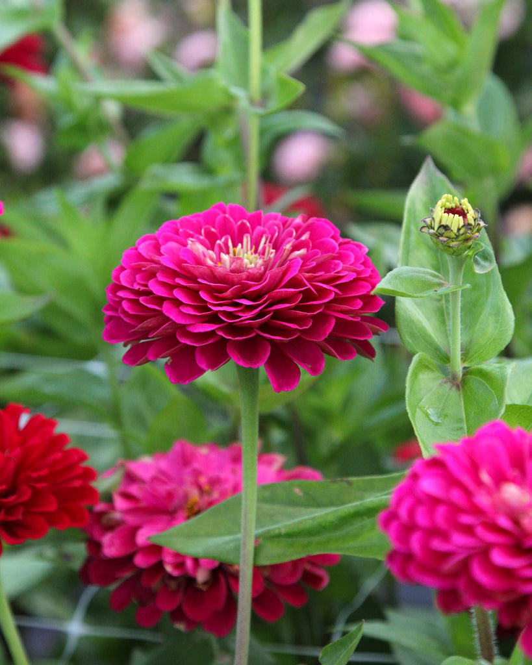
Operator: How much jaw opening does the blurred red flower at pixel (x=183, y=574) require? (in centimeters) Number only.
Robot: 9.4
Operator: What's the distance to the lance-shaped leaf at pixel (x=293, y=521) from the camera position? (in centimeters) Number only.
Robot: 40.7
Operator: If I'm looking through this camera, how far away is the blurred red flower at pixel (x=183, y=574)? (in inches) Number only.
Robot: 17.3
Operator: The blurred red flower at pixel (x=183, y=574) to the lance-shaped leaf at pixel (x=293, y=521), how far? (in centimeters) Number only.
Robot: 5.7
